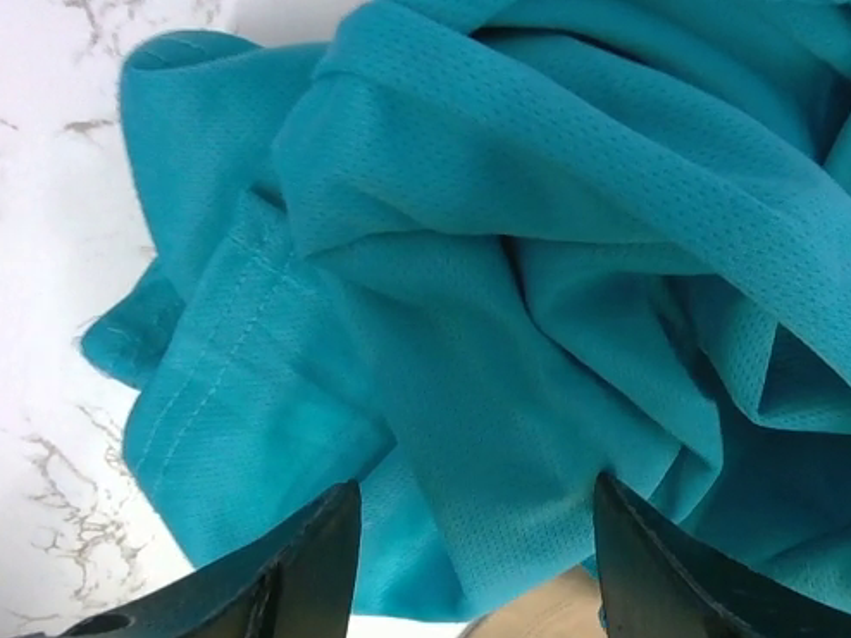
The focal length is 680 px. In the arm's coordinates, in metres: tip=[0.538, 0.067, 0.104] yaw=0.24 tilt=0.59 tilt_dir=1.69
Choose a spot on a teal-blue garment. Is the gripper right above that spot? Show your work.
Teal-blue garment: pixel (496, 247)
Spot straight below the gripper: (474, 494)
Offset right in the picture ≈ 0.005 m
Offset up in the picture ≈ 0.053 m
Picture right, in the arm's axes = (cos(yaw), sin(yaw)) = (cos(0.24), sin(0.24)) = (0.971, 0.238)
Picture up, in the arm's axes = (-sin(yaw), cos(yaw)) = (-0.238, 0.971)
Move = offset right * picture right + offset up * picture up = 0.005 * (0.971, 0.238) + 0.053 * (-0.238, 0.971) = (-0.008, 0.053) m
Goal = tip + move = (0.538, 0.067) + (-0.008, 0.053) = (0.530, 0.120) m
Length of the move = sqrt((-0.008)^2 + 0.053^2) = 0.054 m
Lined up (within 0.02 m)? 0.054 >= 0.02, so no
